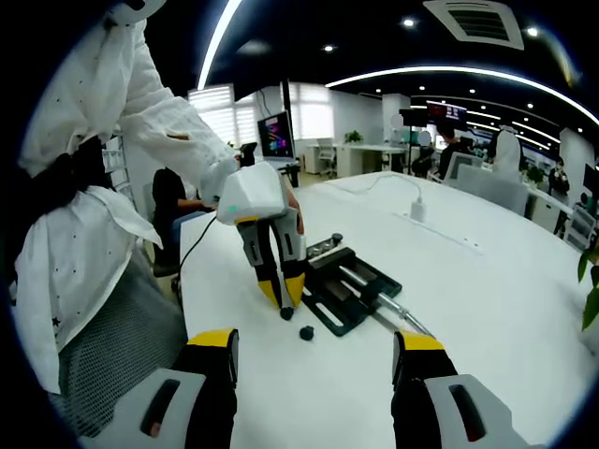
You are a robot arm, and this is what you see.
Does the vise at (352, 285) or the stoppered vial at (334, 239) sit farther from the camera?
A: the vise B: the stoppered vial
B

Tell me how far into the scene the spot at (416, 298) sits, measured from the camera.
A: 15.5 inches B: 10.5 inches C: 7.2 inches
B

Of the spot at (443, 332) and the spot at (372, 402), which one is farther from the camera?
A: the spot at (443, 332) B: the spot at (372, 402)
A

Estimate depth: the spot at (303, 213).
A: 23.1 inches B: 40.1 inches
A

